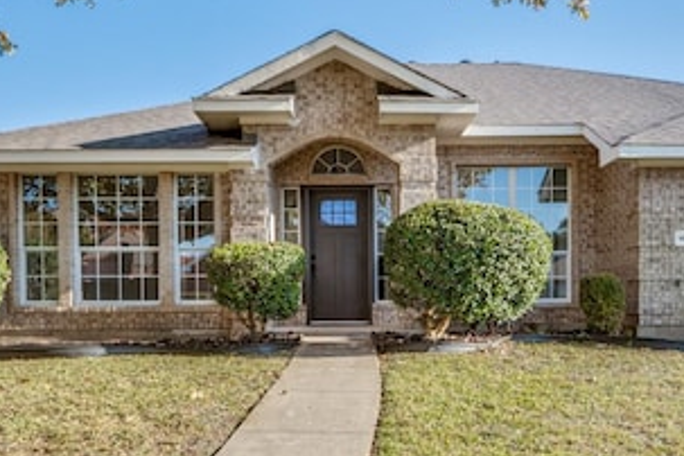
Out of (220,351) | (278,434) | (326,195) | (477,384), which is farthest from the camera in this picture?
(326,195)

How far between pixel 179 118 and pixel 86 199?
2.63 m

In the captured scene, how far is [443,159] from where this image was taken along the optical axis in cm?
1170

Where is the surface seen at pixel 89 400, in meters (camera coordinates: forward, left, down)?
(6.95, 2.49, 1.81)

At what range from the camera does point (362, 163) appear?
11.8 metres

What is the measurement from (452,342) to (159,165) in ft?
20.3

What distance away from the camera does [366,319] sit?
11.9m

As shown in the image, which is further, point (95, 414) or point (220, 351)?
point (220, 351)

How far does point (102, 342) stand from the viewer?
1122 cm

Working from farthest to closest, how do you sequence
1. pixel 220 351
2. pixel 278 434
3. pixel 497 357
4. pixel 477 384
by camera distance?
pixel 220 351, pixel 497 357, pixel 477 384, pixel 278 434

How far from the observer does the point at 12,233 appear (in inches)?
499

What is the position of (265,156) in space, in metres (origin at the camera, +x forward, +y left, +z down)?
(11.33, 1.21, -1.22)

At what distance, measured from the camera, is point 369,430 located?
17.9 feet

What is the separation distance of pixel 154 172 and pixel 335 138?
3.35m

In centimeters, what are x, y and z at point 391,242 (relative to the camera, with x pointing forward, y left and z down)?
(927, -82, 24)

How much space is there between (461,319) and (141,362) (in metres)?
4.44

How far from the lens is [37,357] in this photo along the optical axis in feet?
32.9

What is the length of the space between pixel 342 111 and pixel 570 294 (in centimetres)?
548

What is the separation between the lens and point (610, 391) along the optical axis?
6249mm

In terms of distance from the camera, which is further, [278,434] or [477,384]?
[477,384]

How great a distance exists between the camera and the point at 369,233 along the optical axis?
11843 mm

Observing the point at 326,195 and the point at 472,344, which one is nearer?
the point at 472,344

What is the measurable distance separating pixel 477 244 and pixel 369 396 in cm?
306
